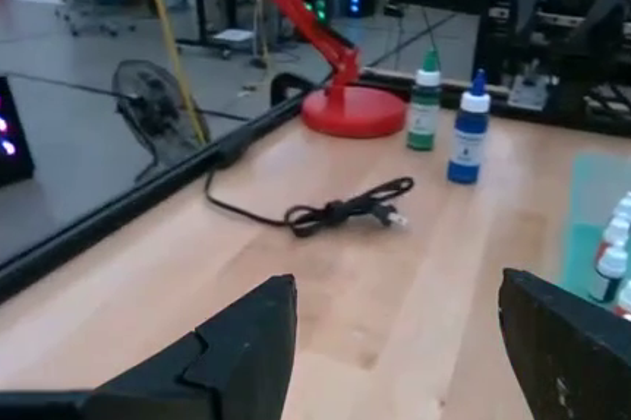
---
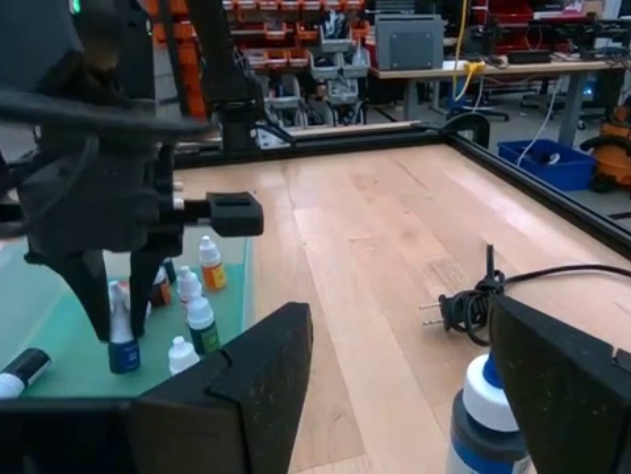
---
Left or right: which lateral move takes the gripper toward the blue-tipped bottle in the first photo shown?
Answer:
Right.
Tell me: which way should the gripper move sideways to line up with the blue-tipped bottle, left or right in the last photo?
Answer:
Left.
